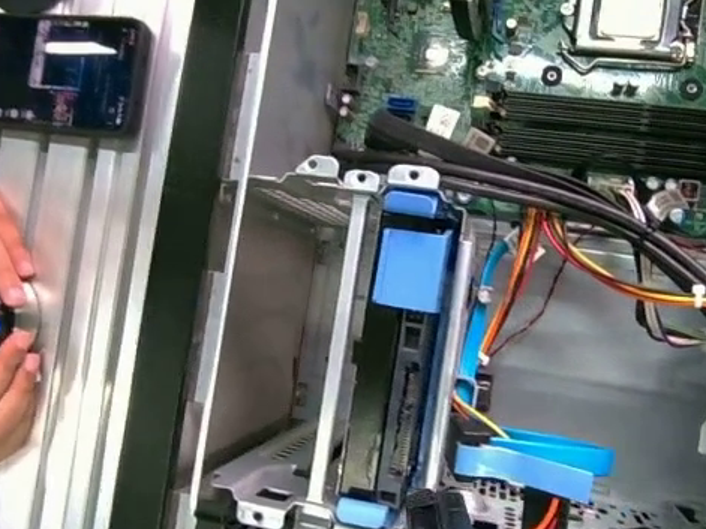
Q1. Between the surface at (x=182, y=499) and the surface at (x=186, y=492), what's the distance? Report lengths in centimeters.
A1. 0.3 centimeters

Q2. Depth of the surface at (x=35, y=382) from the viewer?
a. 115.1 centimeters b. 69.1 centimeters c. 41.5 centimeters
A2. c

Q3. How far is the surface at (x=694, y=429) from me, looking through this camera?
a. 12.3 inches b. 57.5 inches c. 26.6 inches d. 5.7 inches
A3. a

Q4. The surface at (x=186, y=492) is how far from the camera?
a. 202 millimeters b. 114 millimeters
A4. a

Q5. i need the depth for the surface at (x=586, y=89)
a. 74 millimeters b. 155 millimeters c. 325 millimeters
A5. c

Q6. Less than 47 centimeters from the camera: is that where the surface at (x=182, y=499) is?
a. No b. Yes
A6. b

